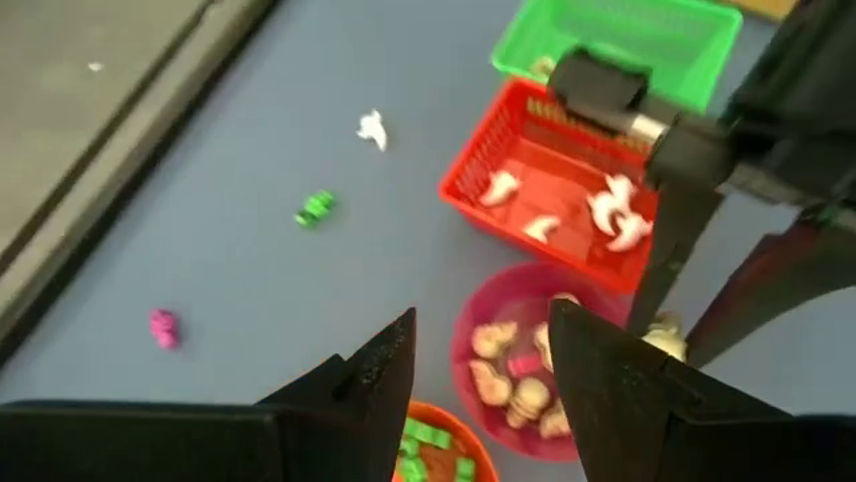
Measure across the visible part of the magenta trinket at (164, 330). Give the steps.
Physical span ≈ 3.1 cm
Opposite edges: (164, 309), (164, 347)
Span in pixels = 347 - 309 = 38 px
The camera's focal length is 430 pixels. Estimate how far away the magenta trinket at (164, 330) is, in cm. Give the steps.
Depth = focal length × physical span / span in pixels = 430 × 3.1 / 38 = 35.1 cm
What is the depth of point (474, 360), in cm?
29.9
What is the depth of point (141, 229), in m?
0.39
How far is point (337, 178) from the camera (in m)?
0.38
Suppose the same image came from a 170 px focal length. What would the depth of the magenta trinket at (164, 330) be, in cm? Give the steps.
Depth = focal length × physical span / span in pixels = 170 × 3.1 / 38 = 13.9 cm
